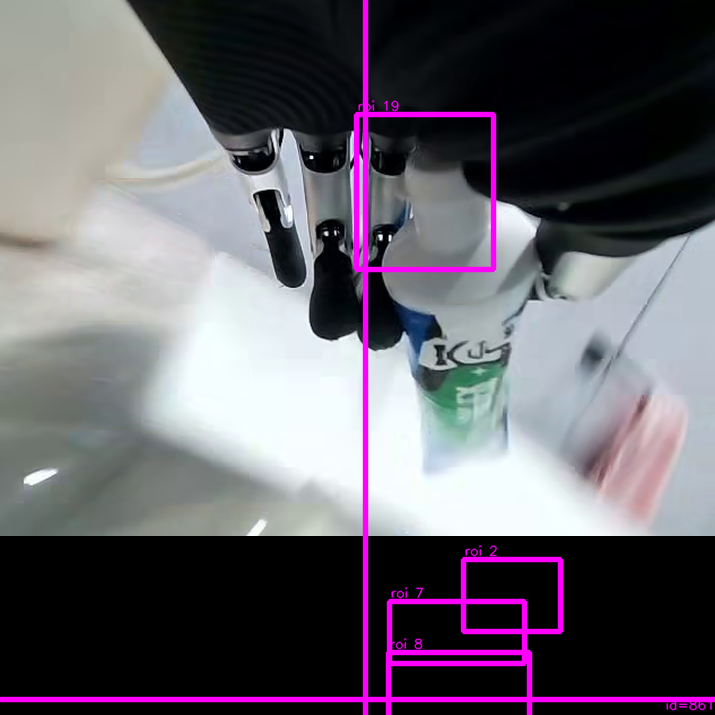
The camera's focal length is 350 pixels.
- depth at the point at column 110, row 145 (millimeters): 420
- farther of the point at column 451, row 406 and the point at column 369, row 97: point at column 451, row 406
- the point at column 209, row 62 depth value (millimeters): 68
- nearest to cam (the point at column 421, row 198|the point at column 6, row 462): point at column 421, row 198
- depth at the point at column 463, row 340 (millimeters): 96
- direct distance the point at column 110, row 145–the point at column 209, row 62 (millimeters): 445
